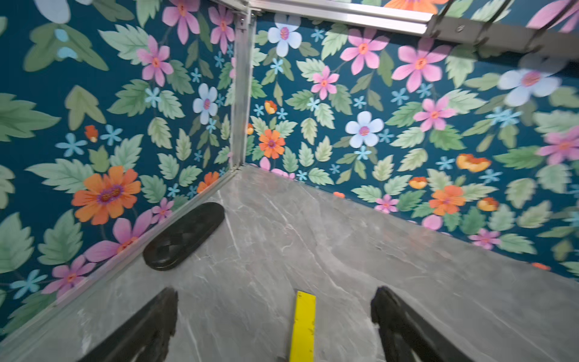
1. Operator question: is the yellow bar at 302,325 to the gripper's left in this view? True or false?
False
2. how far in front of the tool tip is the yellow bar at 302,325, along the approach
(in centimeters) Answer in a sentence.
Looking down the gripper's axis, the fingertips are behind the yellow bar at 302,325 by 10.2 centimeters.
